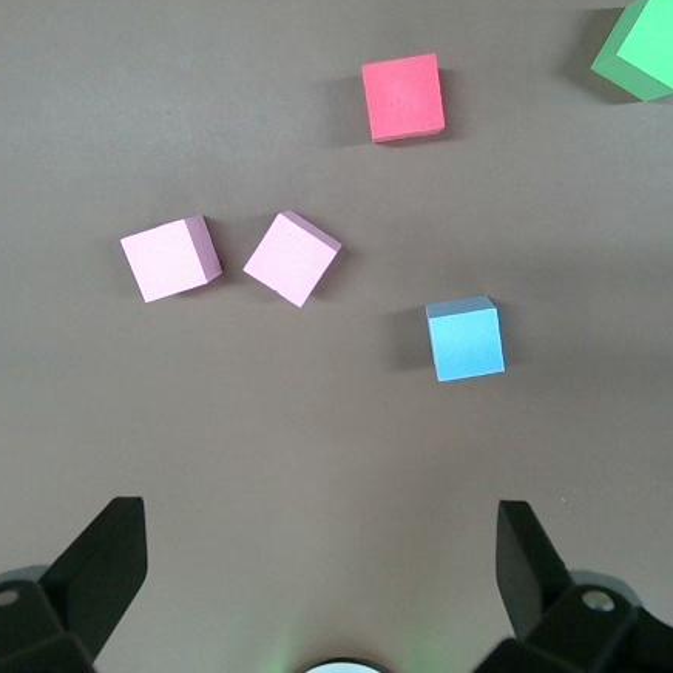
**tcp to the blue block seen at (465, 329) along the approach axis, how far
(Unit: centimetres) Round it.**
37 cm

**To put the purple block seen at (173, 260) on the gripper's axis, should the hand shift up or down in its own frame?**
up

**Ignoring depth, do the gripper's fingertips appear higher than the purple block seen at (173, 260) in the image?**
no

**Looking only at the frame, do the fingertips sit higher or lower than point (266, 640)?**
higher

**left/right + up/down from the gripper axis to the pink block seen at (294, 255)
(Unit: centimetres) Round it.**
5 cm left, then 8 cm up

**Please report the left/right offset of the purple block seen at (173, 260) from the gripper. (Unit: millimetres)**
152 mm left

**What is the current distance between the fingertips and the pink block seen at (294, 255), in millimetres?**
375 mm

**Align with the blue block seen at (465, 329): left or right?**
right

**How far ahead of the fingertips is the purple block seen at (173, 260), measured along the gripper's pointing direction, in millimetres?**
366 mm

